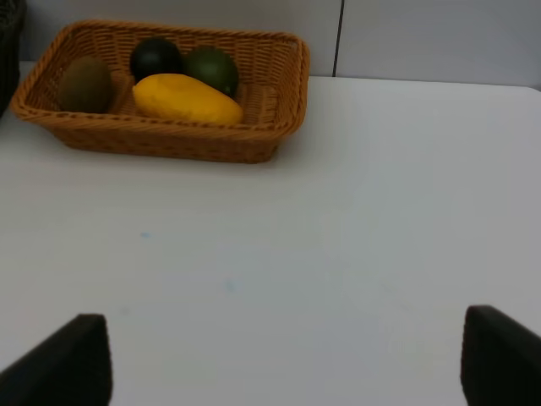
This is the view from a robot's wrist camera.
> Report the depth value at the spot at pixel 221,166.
approx. 22.1 in
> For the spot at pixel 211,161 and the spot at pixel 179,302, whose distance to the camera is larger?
the spot at pixel 211,161
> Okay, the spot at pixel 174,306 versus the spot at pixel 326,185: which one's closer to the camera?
the spot at pixel 174,306
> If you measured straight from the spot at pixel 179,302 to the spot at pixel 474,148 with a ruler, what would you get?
approx. 14.9 in
